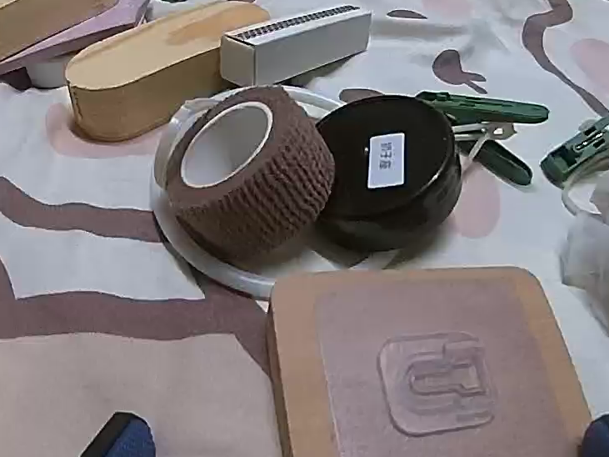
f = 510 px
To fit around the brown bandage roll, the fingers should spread 4 cm.
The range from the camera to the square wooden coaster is 11 cm.
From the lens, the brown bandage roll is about 11 cm away.
